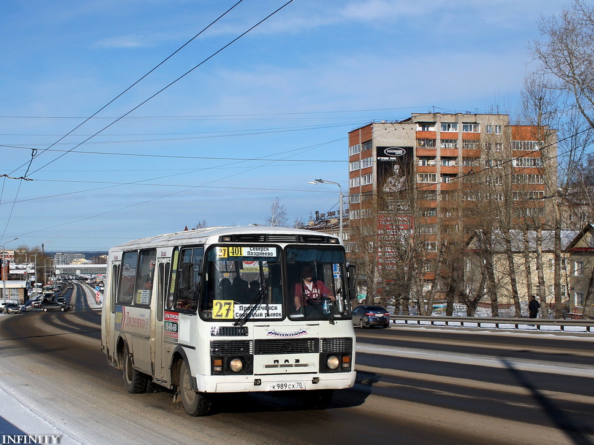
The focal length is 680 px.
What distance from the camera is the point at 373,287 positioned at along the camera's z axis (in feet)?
180

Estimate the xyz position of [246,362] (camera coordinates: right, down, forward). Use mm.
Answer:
(-691, 1930, 9331)

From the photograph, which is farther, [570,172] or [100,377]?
[570,172]

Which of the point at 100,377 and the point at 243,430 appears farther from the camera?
the point at 100,377

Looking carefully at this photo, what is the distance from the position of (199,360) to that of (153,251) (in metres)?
3.35

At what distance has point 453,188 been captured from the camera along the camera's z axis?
53.8 meters

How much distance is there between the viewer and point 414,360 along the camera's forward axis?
59.4 feet

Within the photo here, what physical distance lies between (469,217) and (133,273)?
40.9 meters

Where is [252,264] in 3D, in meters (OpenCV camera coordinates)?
(-0.64, 0.60, 9.72)

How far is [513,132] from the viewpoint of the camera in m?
46.9

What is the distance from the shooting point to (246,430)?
9.02 m

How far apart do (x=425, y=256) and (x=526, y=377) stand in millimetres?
38309

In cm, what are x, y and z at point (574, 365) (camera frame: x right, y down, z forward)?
(666, 343, 1627)

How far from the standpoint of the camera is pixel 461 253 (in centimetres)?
5136

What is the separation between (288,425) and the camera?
927 centimetres

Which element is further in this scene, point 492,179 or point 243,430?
point 492,179

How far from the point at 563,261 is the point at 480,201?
1089 cm

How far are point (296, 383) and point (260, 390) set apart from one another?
0.52m

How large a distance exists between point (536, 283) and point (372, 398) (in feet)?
191

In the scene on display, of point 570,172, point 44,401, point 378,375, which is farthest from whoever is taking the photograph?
point 570,172

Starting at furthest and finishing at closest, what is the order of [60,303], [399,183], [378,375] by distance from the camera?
[60,303], [399,183], [378,375]

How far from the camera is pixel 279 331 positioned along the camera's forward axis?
9.48 meters

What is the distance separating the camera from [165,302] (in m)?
10.9
